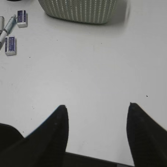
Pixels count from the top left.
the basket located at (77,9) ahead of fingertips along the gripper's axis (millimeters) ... 342
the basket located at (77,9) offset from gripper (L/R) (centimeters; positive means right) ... -4
